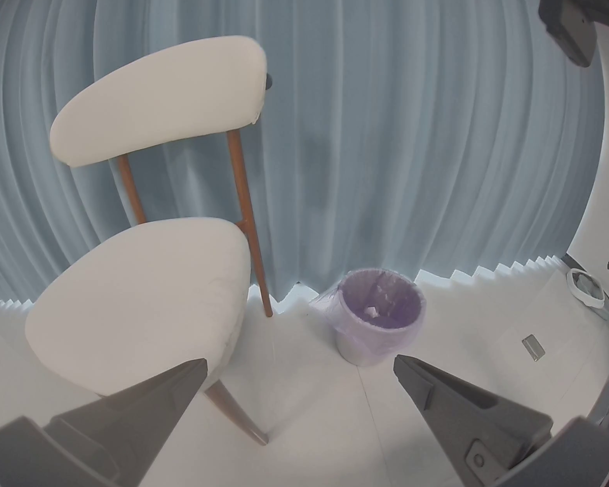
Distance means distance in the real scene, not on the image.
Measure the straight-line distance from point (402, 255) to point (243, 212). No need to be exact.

682 mm

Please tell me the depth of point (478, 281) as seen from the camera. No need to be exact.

880 mm

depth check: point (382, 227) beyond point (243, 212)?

Yes

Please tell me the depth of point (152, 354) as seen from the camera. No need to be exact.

142 mm

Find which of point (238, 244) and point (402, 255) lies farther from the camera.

Point (402, 255)

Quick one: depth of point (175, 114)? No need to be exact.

309 mm

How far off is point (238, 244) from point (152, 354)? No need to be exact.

205 mm

